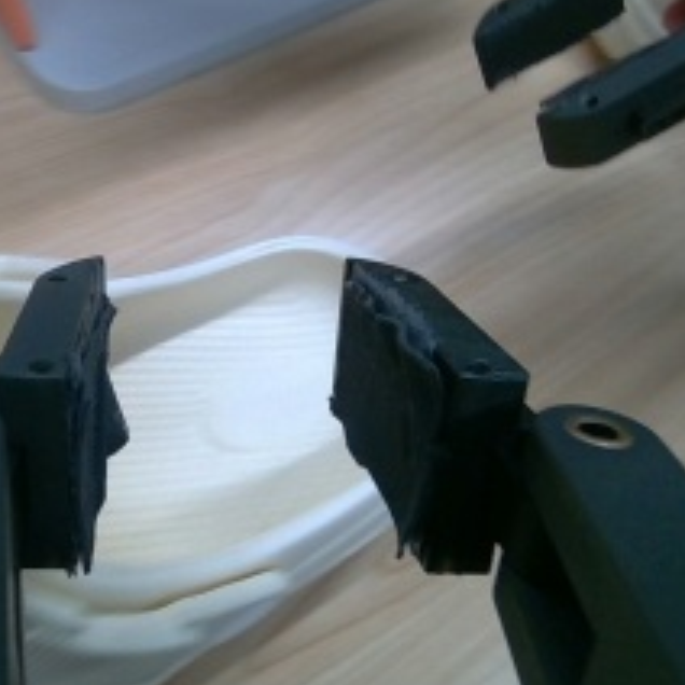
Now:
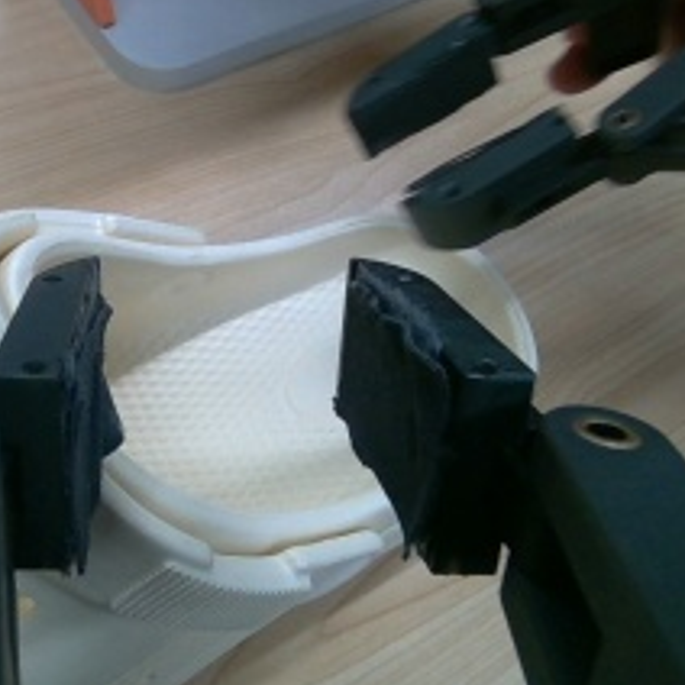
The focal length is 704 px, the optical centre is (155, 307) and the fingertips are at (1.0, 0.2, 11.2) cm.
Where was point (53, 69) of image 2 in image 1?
out of view
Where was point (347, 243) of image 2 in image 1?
[270, 265]
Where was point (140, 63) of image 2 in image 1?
[62, 85]
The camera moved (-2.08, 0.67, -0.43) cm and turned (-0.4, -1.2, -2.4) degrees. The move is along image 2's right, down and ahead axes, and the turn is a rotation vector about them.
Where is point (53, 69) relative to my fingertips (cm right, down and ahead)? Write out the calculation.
In image 1: out of view, so can't triangulate
Estimated depth: about 28.0 cm
Right of the camera = (x - centre x) * depth / focal length = (53 - 155) * 28.0 / 704 = -4.1 cm
Down from the camera = (y - centre y) * depth / focal length = (69 - 307) * 28.0 / 704 = -9.5 cm
Offset = (right, down, depth) - fingertips = (-4.1, -9.5, 28.0) - (1.0, 0.2, 11.2) = (-5.1, -9.7, 16.8) cm
Between the fingers? no
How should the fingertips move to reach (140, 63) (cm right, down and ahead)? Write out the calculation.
In image 1: (62, 85)
Lens distortion: small
With the camera's turn undone = (62, 85) rotated by (0.4, 1.2, 2.4) degrees = (86, 77)
Disparity in x = 86 - 140 = -54 px
Pixels from centre = 86 - 155 = -69 px
Depth = (focal length * move right - pixels from centre * move ahead) / disparity = (704 * (-2.08) - (-69) * (-0.43)) / (-54) = (-1464.32 - 29.67) / (-54) = -1493.99 / (-54) = 27.7 cm
Right of the camera = (x - centre x) * depth / focal length = (140 - 155) * 27.7 / 704 = -0.6 cm
Down from the camera = (y - centre y) * depth / focal length = (63 - 307) * 27.7 / 704 = -9.6 cm
Offset = (right, down, depth) - fingertips = (-0.6, -9.6, 27.7) - (1.0, 0.2, 11.2) = (-1.6, -9.8, 16.5) cm
Between the fingers? no
